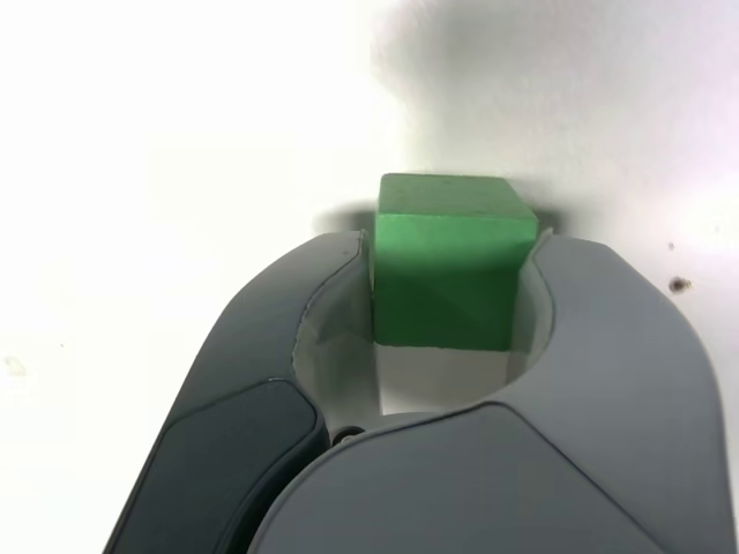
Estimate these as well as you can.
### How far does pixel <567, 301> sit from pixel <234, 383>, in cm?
6.0 centimetres

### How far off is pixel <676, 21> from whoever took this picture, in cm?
12.1 centimetres

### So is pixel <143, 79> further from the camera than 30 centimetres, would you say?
no

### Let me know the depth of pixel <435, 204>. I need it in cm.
11.2 centimetres

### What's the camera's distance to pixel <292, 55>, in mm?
131 millimetres

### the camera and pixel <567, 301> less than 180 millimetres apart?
yes

